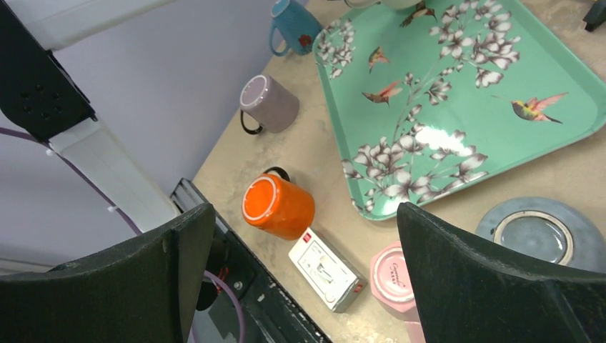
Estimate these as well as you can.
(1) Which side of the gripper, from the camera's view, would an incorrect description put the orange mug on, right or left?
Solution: right
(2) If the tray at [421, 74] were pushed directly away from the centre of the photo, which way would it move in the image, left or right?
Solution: right
